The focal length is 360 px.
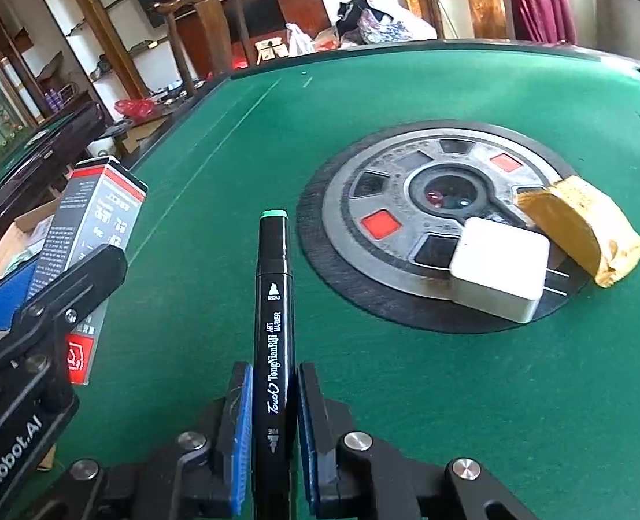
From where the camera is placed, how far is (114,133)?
5.146 feet

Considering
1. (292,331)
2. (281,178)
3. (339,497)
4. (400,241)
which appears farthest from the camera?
(281,178)

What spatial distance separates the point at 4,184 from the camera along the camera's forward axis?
1.069m

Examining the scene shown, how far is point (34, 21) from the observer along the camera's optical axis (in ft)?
6.225

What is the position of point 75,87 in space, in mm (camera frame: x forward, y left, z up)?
(2494, 2228, 1692)

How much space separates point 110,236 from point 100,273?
2.0cm

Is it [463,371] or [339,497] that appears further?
[463,371]

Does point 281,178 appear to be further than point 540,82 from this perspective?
No

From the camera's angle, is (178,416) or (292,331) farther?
(178,416)

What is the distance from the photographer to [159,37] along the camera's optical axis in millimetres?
2116

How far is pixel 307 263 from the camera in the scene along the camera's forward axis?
23.6cm

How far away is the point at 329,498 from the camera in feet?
0.205

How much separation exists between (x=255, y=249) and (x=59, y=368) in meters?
0.193

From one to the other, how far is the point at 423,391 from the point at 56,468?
23.7 centimetres

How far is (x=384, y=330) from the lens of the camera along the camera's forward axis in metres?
0.188

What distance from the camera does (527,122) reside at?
0.294 m

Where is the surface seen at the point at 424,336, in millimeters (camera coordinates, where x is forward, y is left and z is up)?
(179, -56, -39)

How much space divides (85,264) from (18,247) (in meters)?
0.391

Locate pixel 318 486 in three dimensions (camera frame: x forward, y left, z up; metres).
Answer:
(0.065, -0.001, -0.048)

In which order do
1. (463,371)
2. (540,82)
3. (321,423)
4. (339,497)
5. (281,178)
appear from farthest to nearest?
(540,82)
(281,178)
(463,371)
(321,423)
(339,497)

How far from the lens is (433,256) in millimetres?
212

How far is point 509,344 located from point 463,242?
2.33 inches

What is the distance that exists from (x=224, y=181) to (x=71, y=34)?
10.037 feet
